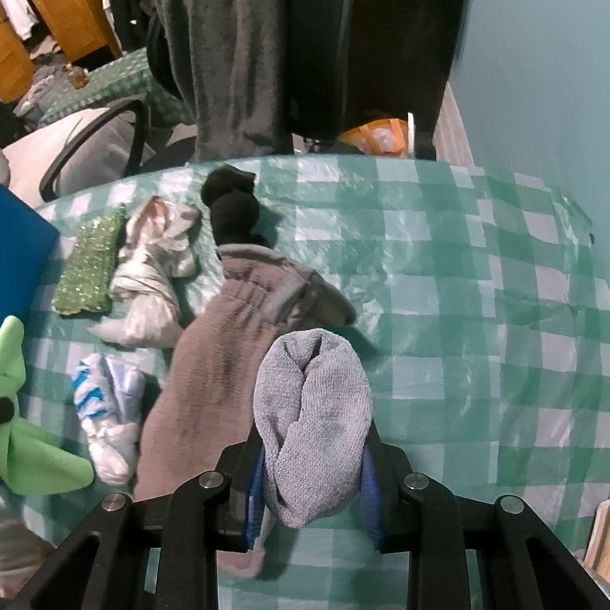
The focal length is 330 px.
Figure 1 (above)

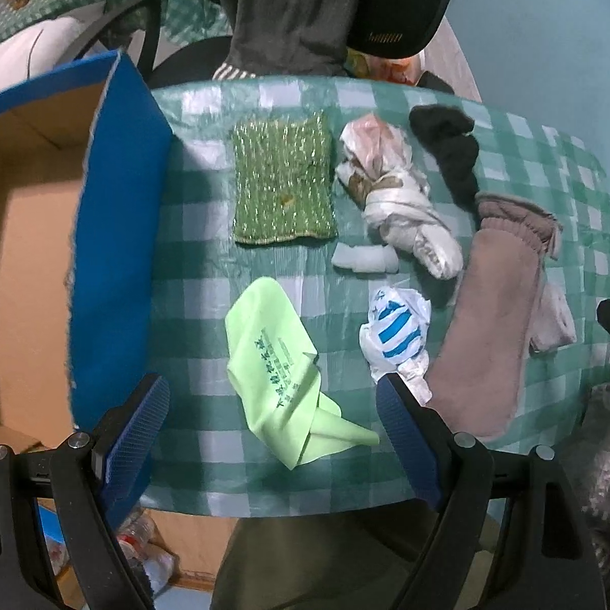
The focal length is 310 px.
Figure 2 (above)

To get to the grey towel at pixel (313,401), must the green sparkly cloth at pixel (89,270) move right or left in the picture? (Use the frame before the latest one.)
Right.
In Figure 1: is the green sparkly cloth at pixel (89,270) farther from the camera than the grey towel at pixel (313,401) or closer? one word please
Farther.
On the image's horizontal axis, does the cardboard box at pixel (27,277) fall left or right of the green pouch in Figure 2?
Left.
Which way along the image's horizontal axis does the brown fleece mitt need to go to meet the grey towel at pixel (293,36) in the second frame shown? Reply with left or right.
Left.
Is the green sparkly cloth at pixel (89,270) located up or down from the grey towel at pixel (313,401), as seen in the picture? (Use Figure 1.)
Up.
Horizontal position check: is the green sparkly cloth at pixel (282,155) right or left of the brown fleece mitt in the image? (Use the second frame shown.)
Left.
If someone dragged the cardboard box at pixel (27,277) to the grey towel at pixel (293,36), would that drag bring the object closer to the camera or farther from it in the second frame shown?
Farther.
